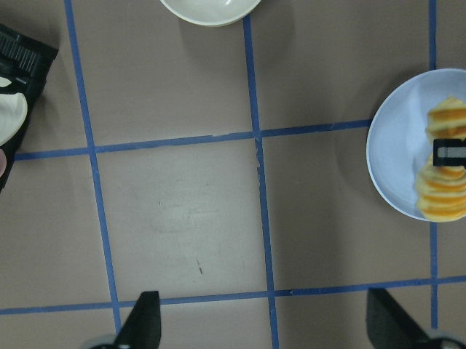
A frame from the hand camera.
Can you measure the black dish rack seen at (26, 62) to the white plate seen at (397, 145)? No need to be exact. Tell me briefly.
roughly 514mm
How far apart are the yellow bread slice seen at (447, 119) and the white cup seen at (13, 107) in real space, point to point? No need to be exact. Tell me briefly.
That's roughly 540mm.
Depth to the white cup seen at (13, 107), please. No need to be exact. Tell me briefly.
The depth is 443mm.
